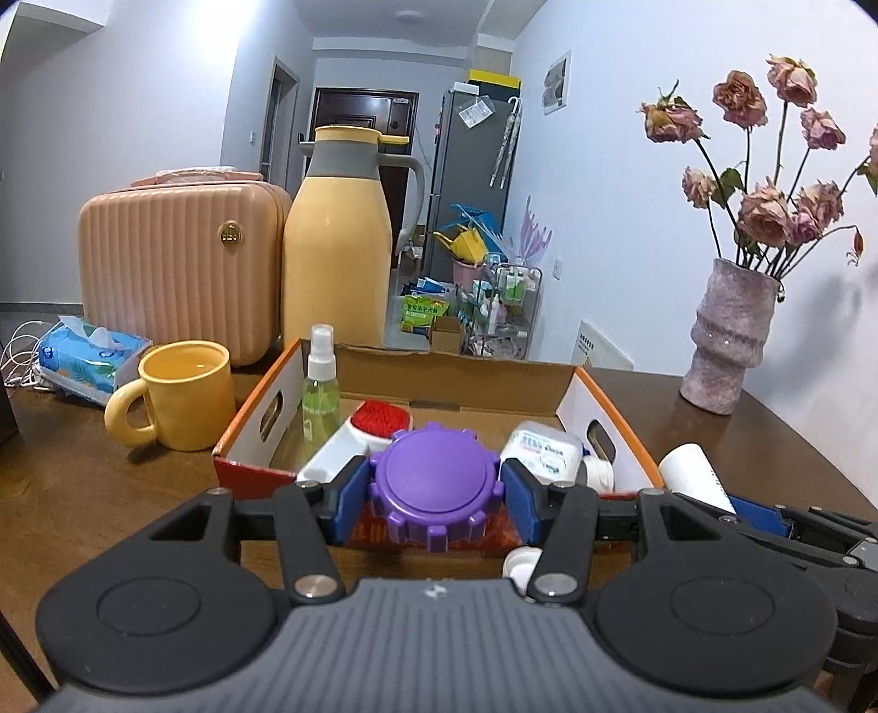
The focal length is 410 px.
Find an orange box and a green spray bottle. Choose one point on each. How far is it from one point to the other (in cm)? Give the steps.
Orange box: pixel (612, 422), depth ≈ 36.4 cm
Green spray bottle: pixel (320, 395), depth ≈ 31.4 cm
Difference in the image plane ≈ 26.1 cm
Depth difference = 36.4 - 31.4 = 5.0 cm
Total distance = √(difference in the image plane² + depth difference²) = √(26.1² + 5.0²) = 26.6 cm
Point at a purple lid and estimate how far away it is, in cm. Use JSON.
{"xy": [435, 485], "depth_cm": 13.4}
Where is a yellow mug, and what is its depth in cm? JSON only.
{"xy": [179, 395], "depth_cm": 30.6}
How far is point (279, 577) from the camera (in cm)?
23.3
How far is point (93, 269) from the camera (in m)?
0.39
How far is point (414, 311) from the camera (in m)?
2.76
